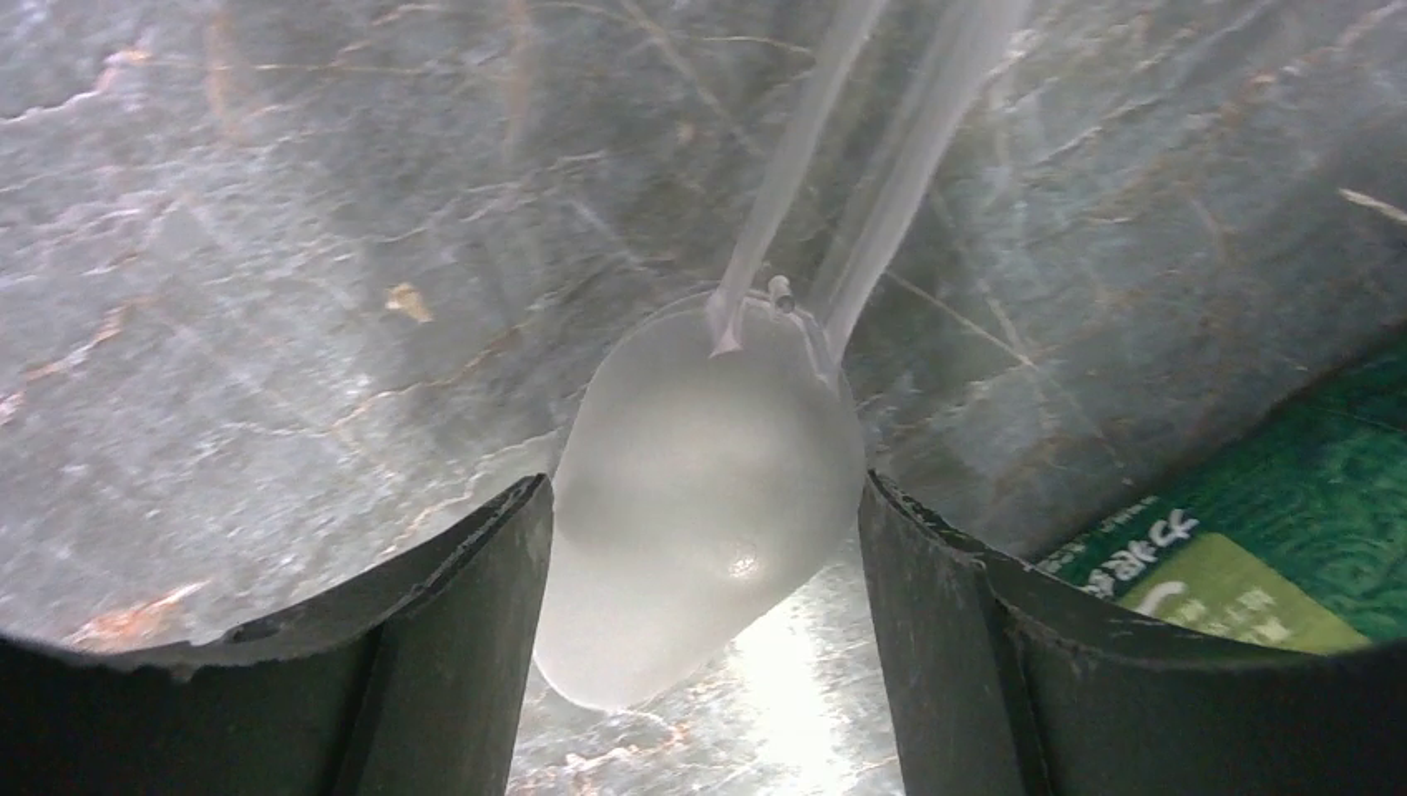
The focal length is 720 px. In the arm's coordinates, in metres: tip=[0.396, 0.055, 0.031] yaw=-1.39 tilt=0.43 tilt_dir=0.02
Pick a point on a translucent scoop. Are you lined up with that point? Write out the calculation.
Translucent scoop: at (697, 514)
Going straight down, the gripper lands at: (704, 474)
Error right in the image: about -0.002 m
Error up in the image: about -0.010 m
Image right, in the arm's axes = (cos(yaw), sin(yaw)) = (cos(-1.39), sin(-1.39)) = (0.180, -0.984)
Image up, in the arm's axes = (-sin(yaw), cos(yaw)) = (0.984, 0.180)
Move = error right * image right + error up * image up = -0.002 * (0.180, -0.984) + (-0.010) * (0.984, 0.180) = (-0.010, 0.000) m
Target = tip + move = (0.396, 0.055) + (-0.010, 0.000) = (0.386, 0.055) m
Length of the move = sqrt((-0.010)^2 + 0.000^2) = 0.010 m
Lined up (within 0.02 m)? 0.010 < 0.02, so yes
